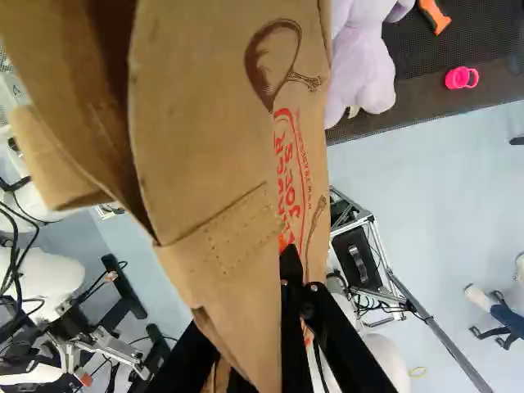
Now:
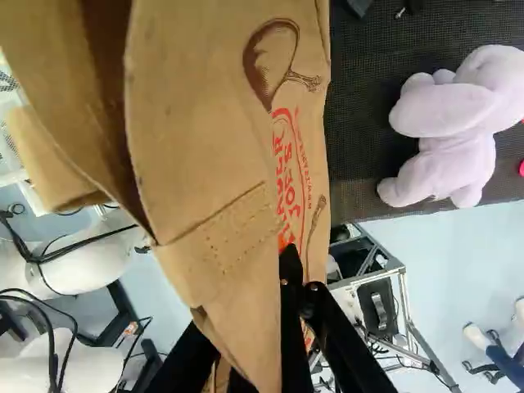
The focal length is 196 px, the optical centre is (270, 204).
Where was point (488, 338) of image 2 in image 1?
[492, 299]
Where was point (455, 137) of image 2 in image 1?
[343, 40]
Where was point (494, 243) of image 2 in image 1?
[481, 197]
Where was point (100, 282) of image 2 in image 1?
hidden
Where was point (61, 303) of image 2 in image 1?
hidden
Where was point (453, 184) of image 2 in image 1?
[354, 87]
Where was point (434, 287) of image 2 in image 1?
[425, 248]
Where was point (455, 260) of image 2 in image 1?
[442, 218]
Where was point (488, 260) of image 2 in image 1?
[478, 216]
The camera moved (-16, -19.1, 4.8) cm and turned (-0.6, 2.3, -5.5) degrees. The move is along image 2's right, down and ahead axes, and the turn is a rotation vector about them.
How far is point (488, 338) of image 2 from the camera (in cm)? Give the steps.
In image 1: (492, 299)
Lens distortion: too large to triangulate
Estimated depth: about 145.7 cm
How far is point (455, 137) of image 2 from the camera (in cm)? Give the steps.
In image 1: (343, 40)
Lens distortion: small
Without the rotation = (343, 40) rotated by (0.6, -2.3, 5.5) degrees = (350, 46)
Shift in x = 350 - 455 = -105 px
Pixels from centre = 350 - 270 = 80 px
Depth = (focal length * move right - pixels from centre * move ahead) / shift = (196 * (-16) - 80 * 4.8) / (-105) = (-3136 - 384) / (-105) = -3520 / (-105) = 33.5 cm
